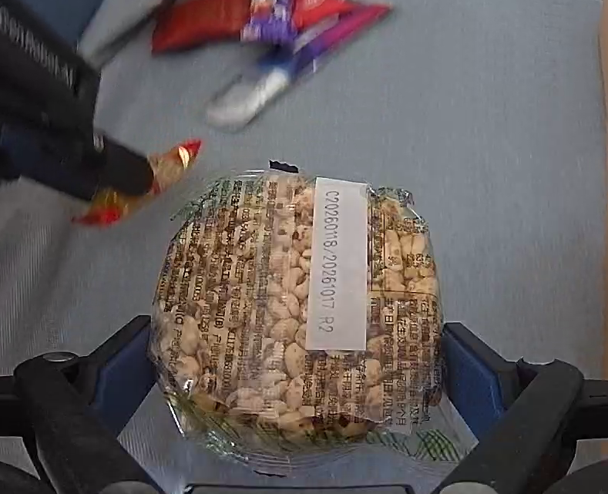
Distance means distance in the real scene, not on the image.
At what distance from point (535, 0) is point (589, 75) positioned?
9.5 cm

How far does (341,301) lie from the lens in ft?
0.381

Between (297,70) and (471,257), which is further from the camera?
(297,70)

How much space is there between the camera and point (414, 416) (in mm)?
110

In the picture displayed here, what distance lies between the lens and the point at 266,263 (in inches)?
4.72

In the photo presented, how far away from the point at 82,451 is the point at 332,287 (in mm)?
63

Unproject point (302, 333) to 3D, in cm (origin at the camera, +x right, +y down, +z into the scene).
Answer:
(0.0, 1.7, 11.2)

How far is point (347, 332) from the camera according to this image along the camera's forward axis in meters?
0.113

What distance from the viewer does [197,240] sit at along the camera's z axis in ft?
0.402

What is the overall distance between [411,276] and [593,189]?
18.5 centimetres

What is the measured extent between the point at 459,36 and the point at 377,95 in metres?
0.084

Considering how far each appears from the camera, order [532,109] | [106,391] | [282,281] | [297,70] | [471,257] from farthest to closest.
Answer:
[297,70], [532,109], [471,257], [282,281], [106,391]

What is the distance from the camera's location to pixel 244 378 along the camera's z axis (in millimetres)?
108

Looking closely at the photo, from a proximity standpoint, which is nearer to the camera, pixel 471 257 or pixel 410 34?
pixel 471 257

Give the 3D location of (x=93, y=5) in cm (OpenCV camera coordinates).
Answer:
(-13.8, -15.5, 33.4)

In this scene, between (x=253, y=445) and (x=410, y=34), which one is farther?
(x=410, y=34)

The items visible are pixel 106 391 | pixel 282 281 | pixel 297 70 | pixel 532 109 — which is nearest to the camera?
pixel 106 391

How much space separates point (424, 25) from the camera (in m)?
0.362

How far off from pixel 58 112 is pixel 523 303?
0.189m

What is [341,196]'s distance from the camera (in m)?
0.132

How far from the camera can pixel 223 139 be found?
1.020 ft

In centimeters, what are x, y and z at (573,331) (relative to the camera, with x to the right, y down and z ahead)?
(10.9, 3.6, 21.4)

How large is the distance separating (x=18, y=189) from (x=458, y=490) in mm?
258
